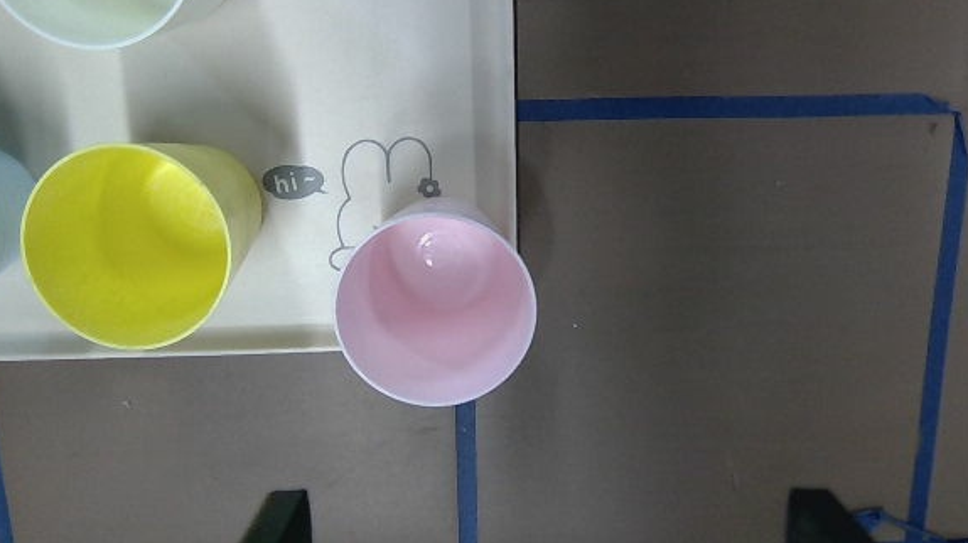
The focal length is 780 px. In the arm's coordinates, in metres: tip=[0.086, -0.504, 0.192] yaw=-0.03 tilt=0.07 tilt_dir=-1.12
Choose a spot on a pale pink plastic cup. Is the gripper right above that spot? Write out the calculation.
Pale pink plastic cup: at (435, 292)
Going straight down, the gripper lands at: (516, 303)
Error right in the picture ≈ -0.036 m
Error up in the picture ≈ -0.014 m
Picture right, in the arm's axes = (cos(yaw), sin(yaw)) = (cos(-0.03), sin(-0.03)) = (1.000, -0.030)
Picture up, in the arm's axes = (-sin(yaw), cos(yaw)) = (0.030, 1.000)
Move = error right × picture right + error up × picture up = -0.036 × (1.000, -0.030) + (-0.014) × (0.030, 1.000) = (-0.036, -0.013) m
Target = tip + move = (0.086, -0.504) + (-0.036, -0.013) = (0.050, -0.517) m
Length of the move = √((-0.036)² + (-0.013)²) = 0.038 m
Lined up (within 0.02 m)? 0.038 ≥ 0.02, so no
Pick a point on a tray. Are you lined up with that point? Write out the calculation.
Tray: at (349, 69)
Going straight down, the gripper lands at: (516, 303)
Error right in the picture ≈ -0.070 m
Error up in the picture ≈ 0.094 m
Picture right, in the arm's axes = (cos(yaw), sin(yaw)) = (cos(-0.03), sin(-0.03)) = (1.000, -0.030)
Picture up, in the arm's axes = (-sin(yaw), cos(yaw)) = (0.030, 1.000)
Move = error right × picture right + error up × picture up = -0.070 × (1.000, -0.030) + 0.094 × (0.030, 1.000) = (-0.067, 0.096) m
Target = tip + move = (0.086, -0.504) + (-0.067, 0.096) = (0.019, -0.408) m
Length of the move = √((-0.067)² + 0.096²) = 0.117 m
Lined up (within 0.02 m)? 0.117 ≥ 0.02, so no
